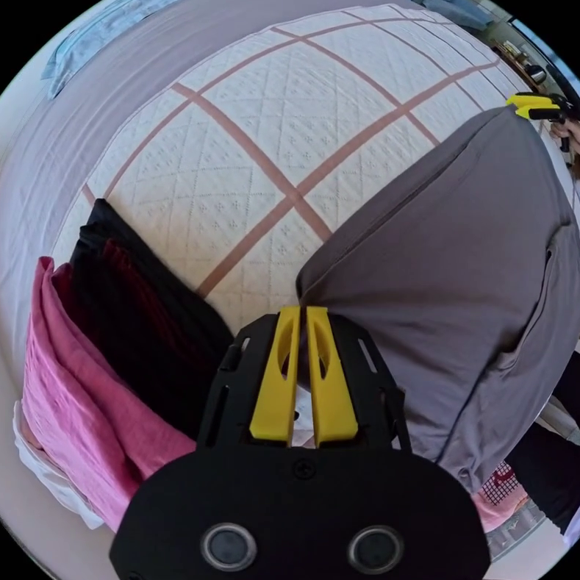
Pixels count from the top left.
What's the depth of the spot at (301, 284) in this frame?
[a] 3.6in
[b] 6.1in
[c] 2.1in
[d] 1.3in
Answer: [b] 6.1in
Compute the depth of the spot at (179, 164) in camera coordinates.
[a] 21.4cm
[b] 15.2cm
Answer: [b] 15.2cm
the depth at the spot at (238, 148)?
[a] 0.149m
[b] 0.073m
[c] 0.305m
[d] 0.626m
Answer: [a] 0.149m
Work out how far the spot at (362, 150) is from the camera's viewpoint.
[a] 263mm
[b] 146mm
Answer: [b] 146mm
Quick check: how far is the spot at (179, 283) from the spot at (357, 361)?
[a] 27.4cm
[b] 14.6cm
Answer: [b] 14.6cm
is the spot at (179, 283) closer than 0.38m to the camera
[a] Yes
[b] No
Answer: [a] Yes
